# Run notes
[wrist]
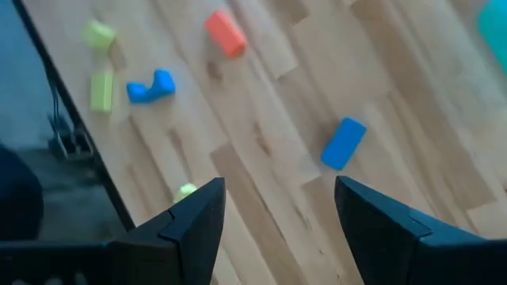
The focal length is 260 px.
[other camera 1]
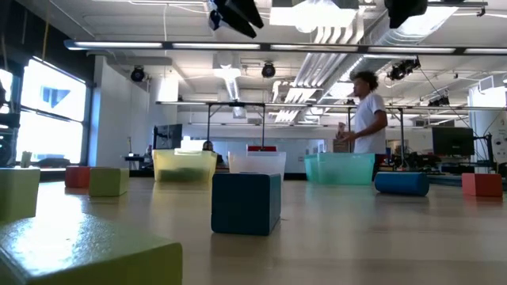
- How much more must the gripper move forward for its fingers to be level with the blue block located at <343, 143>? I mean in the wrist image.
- roughly 19.9 centimeters
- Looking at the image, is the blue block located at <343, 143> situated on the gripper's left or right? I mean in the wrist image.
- right
